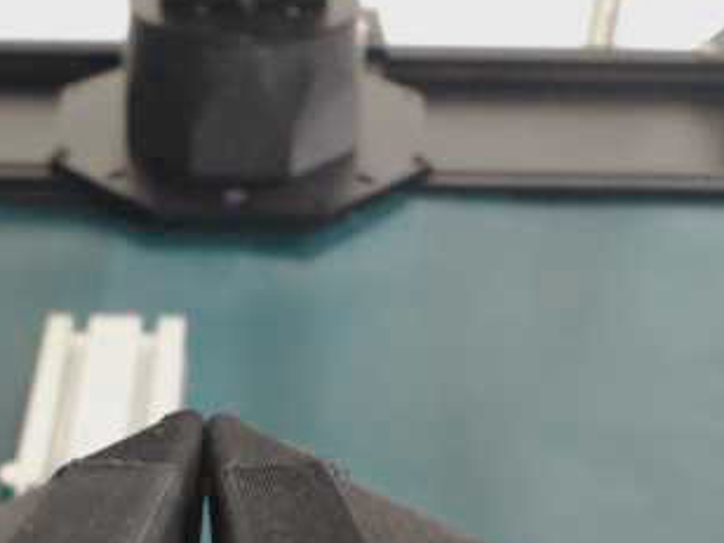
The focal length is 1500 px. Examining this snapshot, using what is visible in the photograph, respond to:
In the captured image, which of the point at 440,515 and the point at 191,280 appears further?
the point at 191,280

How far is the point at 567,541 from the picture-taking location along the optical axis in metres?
0.58

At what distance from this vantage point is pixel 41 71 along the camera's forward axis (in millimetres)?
931

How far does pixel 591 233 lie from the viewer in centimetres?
80.4

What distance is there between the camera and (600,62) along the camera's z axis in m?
0.97

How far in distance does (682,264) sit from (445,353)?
0.16m

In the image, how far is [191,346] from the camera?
0.69 m

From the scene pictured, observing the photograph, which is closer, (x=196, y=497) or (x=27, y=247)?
(x=196, y=497)

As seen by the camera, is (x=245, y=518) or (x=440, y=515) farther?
(x=440, y=515)

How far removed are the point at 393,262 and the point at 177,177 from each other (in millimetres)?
126

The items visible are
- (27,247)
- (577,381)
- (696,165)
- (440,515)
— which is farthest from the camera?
(696,165)

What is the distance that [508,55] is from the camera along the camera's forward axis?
3.200 feet

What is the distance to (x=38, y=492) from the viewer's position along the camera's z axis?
0.13m

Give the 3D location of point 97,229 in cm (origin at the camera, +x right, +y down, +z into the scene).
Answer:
(-13.9, -2.3, 78.3)

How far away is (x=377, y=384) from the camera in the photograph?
66.8 cm

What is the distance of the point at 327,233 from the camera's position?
790 millimetres

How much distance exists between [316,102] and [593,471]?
265 mm

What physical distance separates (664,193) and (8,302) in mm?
366

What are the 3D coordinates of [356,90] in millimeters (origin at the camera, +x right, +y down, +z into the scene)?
(-3, -97, 814)

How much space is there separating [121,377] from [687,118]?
461 millimetres

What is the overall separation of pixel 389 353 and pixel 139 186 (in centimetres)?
18.0

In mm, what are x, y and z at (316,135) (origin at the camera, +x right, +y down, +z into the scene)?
(-24, -72, 797)

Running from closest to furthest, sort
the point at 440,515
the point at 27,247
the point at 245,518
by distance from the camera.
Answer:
the point at 245,518 → the point at 440,515 → the point at 27,247
